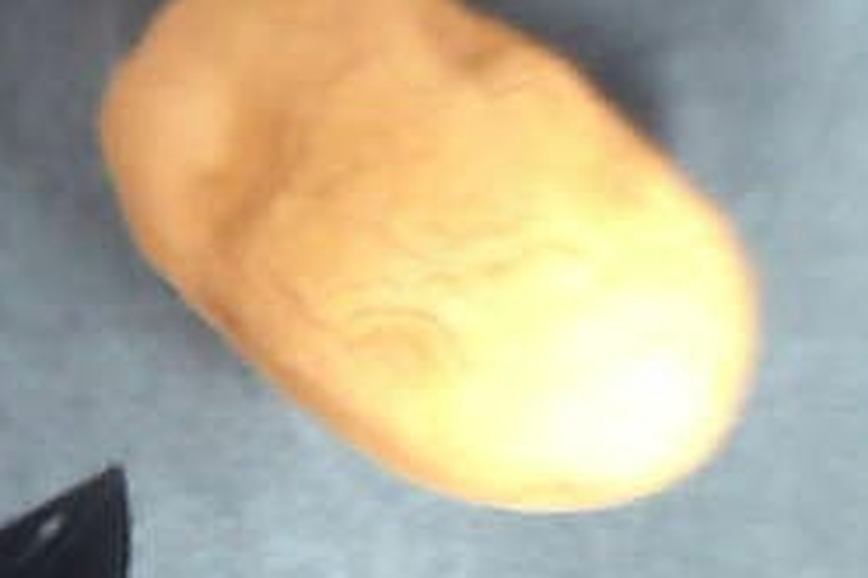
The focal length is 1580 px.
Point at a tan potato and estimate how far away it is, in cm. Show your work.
Pixel: (386, 190)
Opposite edges: (164, 7), (704, 457)
Size in the image = sqrt((704 - 164)^2 + (457 - 7)^2) = 703 px
Physical size ≈ 9.7 cm
Depth = focal length * physical size / size in the image = 1580 * 9.7 / 703 = 21.8 cm
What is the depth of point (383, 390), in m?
0.206
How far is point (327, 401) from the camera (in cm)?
21.0
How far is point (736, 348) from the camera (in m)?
0.226
